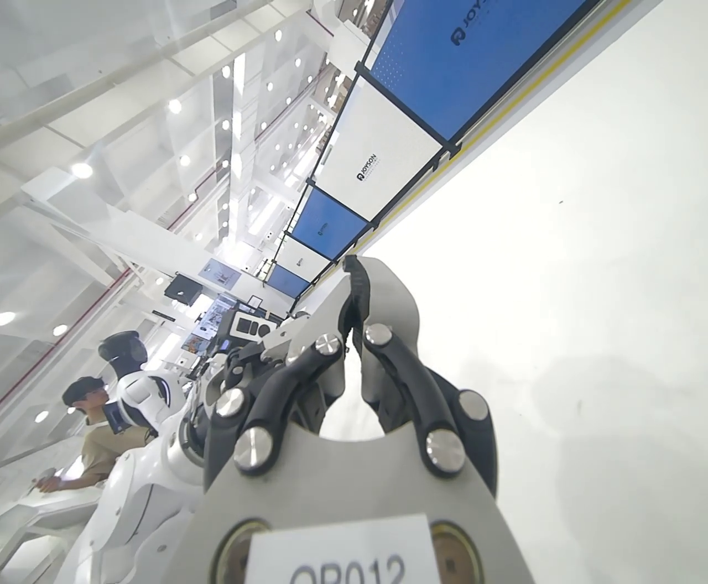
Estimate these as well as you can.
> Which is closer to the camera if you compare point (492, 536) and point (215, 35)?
The nearer one is point (492, 536).
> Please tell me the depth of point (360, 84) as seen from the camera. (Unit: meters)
About 1.97 metres from the camera.
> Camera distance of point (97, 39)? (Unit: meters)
Its depth is about 2.94 metres.
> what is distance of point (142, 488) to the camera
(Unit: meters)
About 0.22 metres.
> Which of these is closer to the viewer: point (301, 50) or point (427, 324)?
Point (427, 324) is closer.
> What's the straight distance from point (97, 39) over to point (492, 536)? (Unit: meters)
Best guess: 5.30 metres.
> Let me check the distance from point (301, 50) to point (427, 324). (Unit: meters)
Around 6.87 metres.
